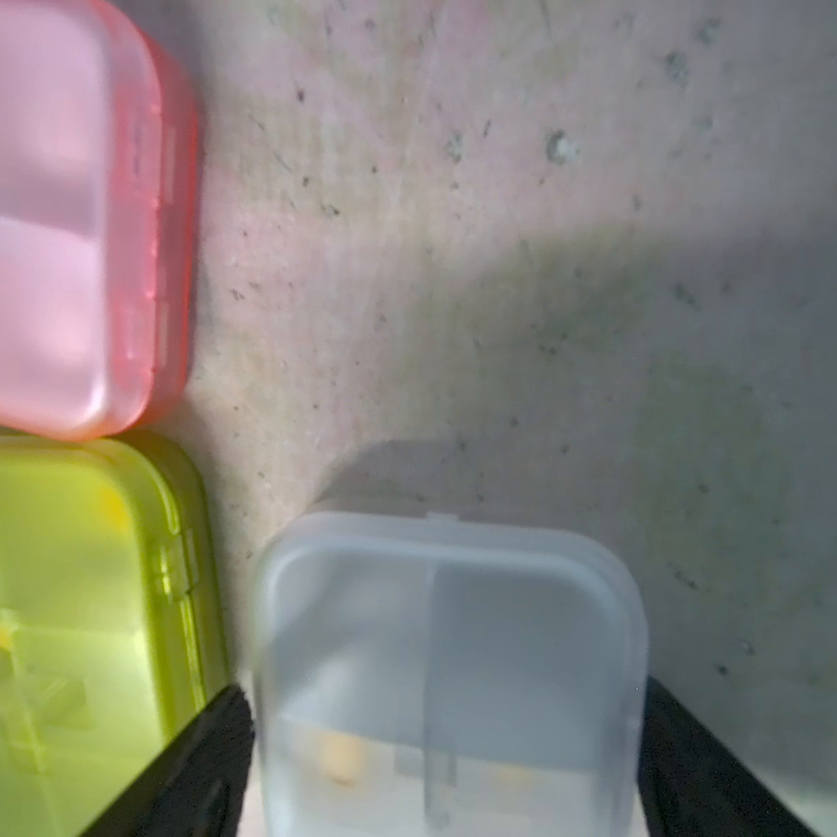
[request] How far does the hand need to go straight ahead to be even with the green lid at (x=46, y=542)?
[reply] 0.4 in
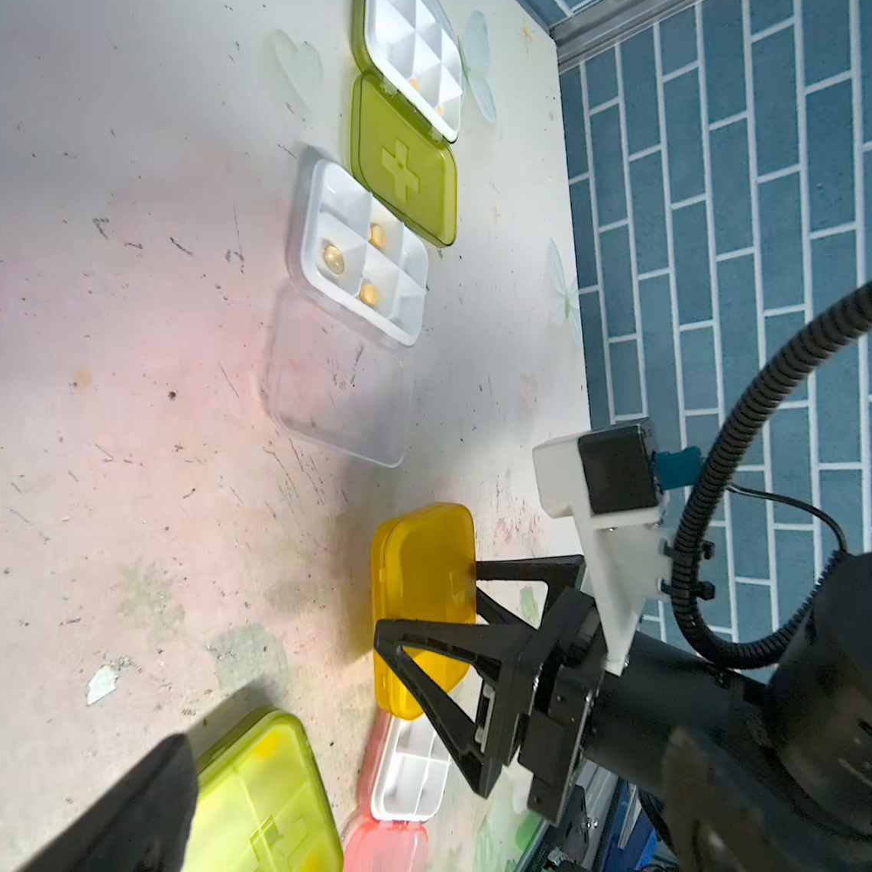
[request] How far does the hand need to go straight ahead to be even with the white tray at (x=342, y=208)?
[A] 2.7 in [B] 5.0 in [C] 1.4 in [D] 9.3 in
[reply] D
